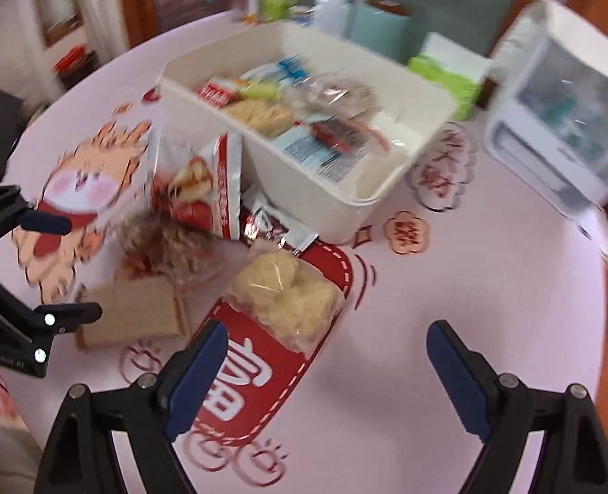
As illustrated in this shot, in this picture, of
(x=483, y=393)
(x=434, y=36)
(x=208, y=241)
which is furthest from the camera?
(x=434, y=36)

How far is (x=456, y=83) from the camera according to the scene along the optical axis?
1.157 ft

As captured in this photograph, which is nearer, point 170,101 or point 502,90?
point 170,101

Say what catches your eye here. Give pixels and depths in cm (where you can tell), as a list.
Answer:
- white bin [354, 188]
- rice cracker bag [286, 297]: 20.5 cm
- pink round table [463, 279]: 25.9 cm
- white appliance [581, 124]
- teal canister [379, 29]: 37.1 cm
- green tissue box [449, 75]: 35.5 cm

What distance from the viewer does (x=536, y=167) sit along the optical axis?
31.1 cm

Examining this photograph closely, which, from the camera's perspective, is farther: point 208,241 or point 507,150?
point 507,150

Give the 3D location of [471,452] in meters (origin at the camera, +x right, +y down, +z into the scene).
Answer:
(0.157, 0.202, 0.176)

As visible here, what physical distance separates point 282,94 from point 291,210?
6.69 inches

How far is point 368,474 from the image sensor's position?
171mm

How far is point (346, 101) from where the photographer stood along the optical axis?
28.0cm

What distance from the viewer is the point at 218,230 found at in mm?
243

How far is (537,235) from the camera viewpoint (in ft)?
0.984

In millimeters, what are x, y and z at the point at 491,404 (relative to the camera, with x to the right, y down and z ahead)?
(53, 46, 57)

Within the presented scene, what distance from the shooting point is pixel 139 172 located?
0.932 feet

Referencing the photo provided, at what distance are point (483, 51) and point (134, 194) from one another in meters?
0.651

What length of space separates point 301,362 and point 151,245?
0.534 ft

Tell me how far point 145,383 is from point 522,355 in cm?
34.0

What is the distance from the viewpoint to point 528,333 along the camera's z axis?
9.23 inches
